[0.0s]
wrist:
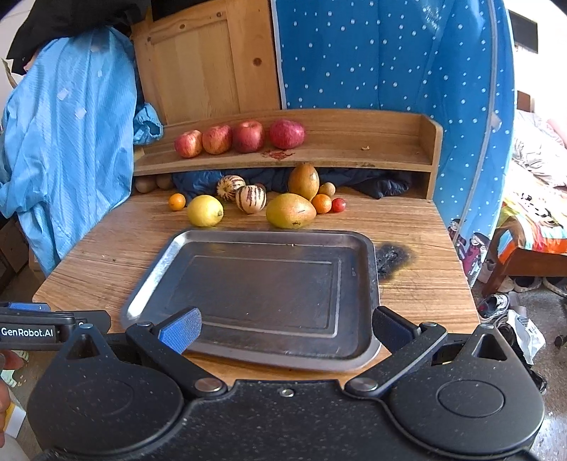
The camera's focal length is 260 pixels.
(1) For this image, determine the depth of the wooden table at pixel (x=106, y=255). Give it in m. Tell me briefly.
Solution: It's roughly 0.399 meters from the lens.
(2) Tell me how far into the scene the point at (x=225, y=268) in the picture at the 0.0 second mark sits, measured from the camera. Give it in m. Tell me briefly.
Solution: I'd estimate 0.353 meters.
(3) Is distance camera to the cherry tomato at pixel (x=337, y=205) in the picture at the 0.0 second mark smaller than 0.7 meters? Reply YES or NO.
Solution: YES
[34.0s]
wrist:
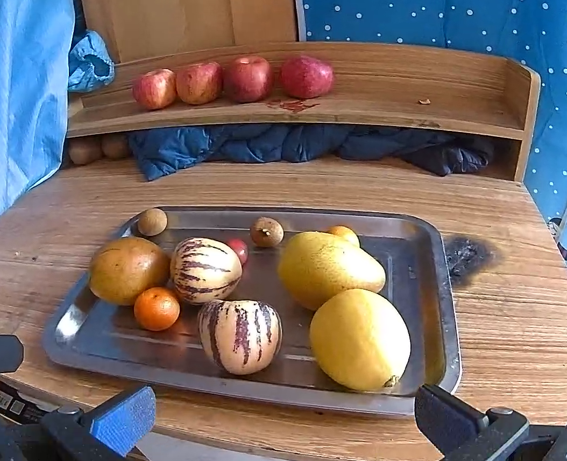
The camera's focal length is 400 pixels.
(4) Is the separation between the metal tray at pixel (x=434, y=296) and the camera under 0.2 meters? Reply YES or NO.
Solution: NO
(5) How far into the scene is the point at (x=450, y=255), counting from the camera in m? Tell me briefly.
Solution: Roughly 0.330 meters.
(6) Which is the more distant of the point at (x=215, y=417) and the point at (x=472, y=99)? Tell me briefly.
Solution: The point at (x=472, y=99) lies farther out.
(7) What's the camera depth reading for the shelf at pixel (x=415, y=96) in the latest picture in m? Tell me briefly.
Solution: Depth: 0.491 meters.
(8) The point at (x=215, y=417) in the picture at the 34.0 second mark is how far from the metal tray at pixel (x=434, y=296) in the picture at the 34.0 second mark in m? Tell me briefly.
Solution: Around 0.175 meters, point to point.
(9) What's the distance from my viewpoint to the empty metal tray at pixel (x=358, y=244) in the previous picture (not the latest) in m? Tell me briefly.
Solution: Depth: 0.350 meters.
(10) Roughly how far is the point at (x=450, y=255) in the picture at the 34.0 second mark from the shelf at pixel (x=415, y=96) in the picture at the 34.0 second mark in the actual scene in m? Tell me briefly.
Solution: 0.257 meters or so.
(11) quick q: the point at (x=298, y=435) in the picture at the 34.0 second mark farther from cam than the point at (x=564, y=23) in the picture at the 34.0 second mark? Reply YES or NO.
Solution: NO
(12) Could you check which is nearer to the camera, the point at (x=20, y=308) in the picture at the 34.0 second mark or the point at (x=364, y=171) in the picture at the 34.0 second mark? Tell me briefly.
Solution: The point at (x=20, y=308) in the picture at the 34.0 second mark, I think.
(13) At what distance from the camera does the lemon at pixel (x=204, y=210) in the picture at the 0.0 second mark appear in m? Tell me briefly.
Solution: 0.402 meters or so.
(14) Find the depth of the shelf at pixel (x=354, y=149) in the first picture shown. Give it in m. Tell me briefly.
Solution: Approximately 0.466 meters.
